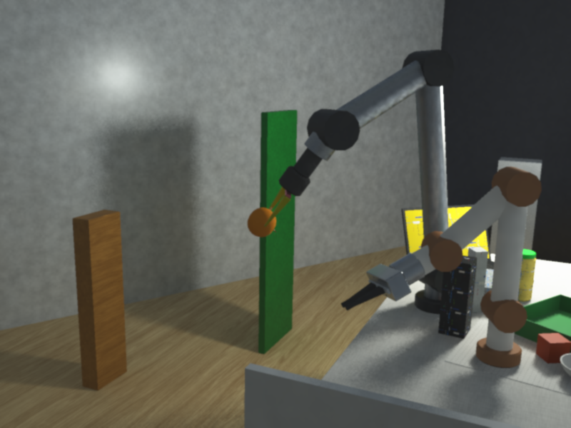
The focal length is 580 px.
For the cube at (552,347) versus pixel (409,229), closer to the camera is the cube at (552,347).
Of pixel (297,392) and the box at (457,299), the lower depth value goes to pixel (297,392).
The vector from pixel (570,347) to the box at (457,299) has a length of 29 centimetres.
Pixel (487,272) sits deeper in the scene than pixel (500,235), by 51 centimetres.
